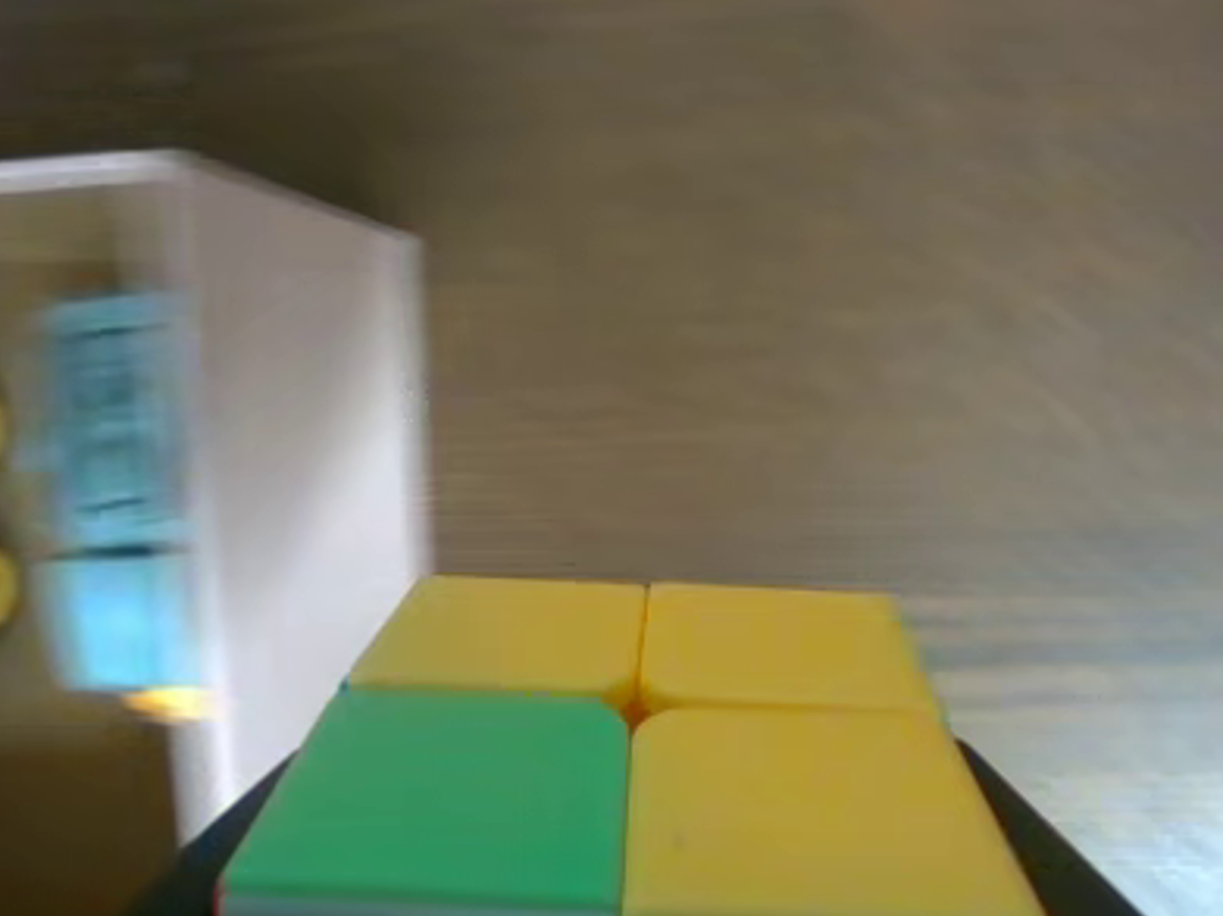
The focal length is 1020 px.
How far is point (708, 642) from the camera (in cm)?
9.0
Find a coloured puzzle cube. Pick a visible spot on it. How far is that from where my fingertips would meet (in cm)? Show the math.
Where the fingertips would meet: at (589, 803), depth ~ 9.5 cm
Coloured puzzle cube: at (498, 851), depth ~ 6.4 cm
Forward = object depth - fingertip depth = 6.4 - 9.5 = -3.1 cm
Right of the fingertips ~ -0.6 cm
Down from the fingertips ~ -0.8 cm
Total distance = sqrt(forward**2 + right**2 + down**2) = sqrt((-3.1)**2 + (-0.6)**2 + (-0.8)**2) = 3.3 cm
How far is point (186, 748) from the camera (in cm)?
27.6
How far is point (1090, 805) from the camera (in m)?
0.235
